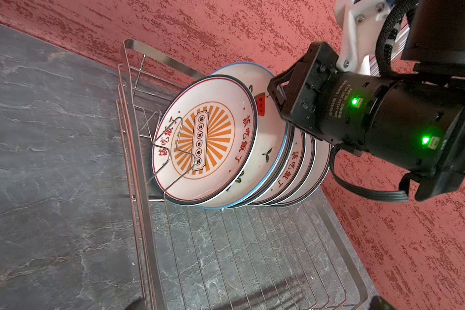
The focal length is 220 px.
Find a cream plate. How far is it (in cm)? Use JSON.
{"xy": [208, 124], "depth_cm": 32.1}
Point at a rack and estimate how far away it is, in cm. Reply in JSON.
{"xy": [252, 282], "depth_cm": 35.8}
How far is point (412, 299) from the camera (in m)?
0.630
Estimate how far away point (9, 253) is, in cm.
20.0
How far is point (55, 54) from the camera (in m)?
0.350
